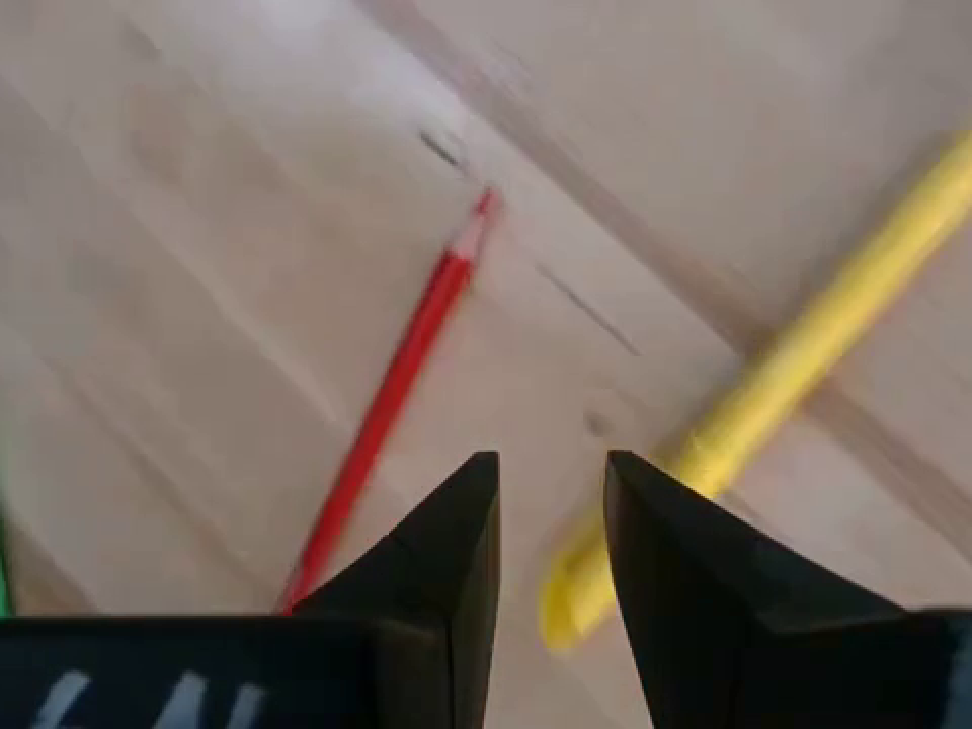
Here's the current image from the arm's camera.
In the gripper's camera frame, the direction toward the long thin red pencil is up.
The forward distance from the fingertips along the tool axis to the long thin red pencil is 2.1 inches.
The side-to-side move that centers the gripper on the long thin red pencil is 0.8 inches to the left.
